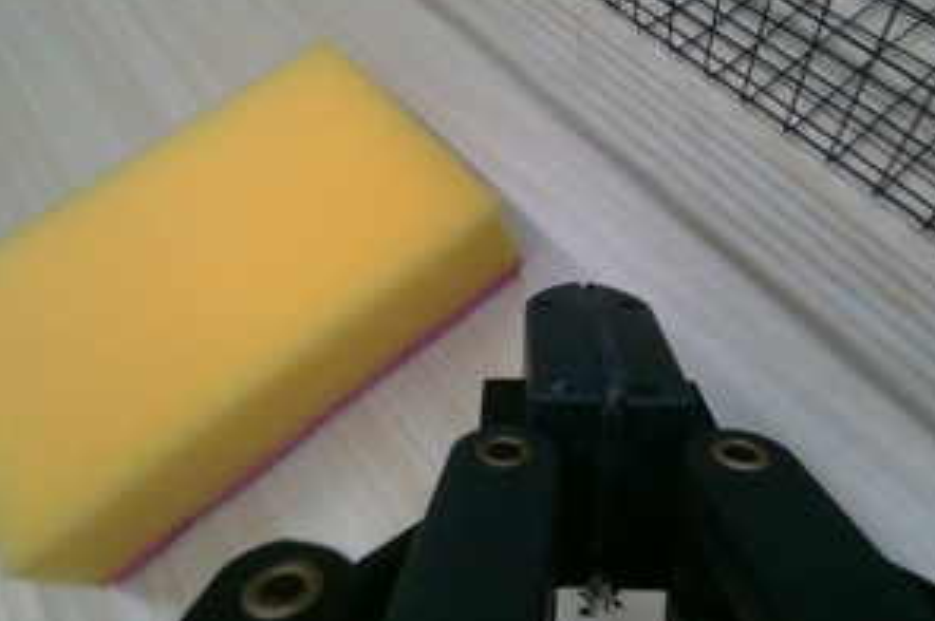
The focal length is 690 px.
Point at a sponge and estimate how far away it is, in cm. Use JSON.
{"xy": [141, 343], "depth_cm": 13.0}
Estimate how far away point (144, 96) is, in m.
0.205
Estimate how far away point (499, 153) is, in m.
0.179
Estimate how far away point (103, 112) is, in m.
0.204
